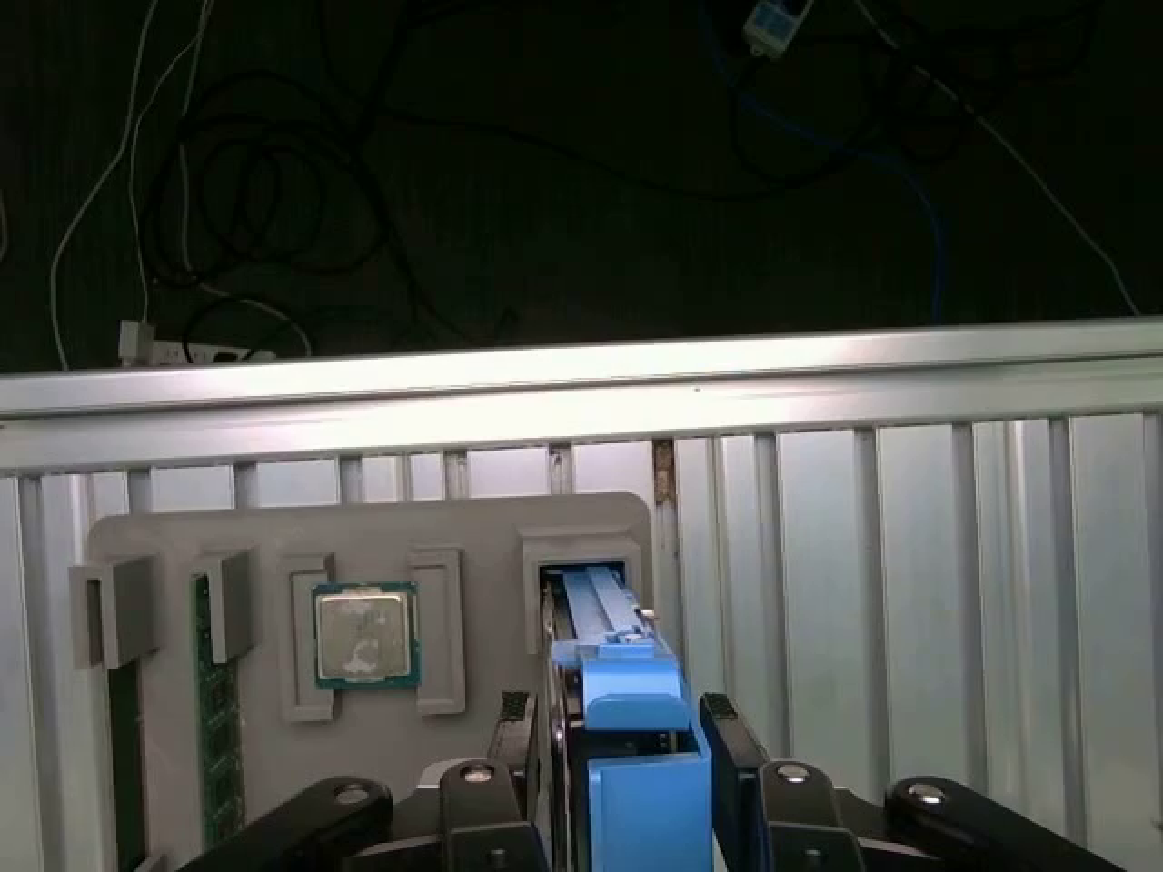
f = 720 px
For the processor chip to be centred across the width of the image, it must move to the right.
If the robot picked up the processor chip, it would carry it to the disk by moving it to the right in the frame.
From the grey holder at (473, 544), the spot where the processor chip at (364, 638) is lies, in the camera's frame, 3.7 centimeters to the left, 3.2 centimeters down and 1.3 centimeters back.
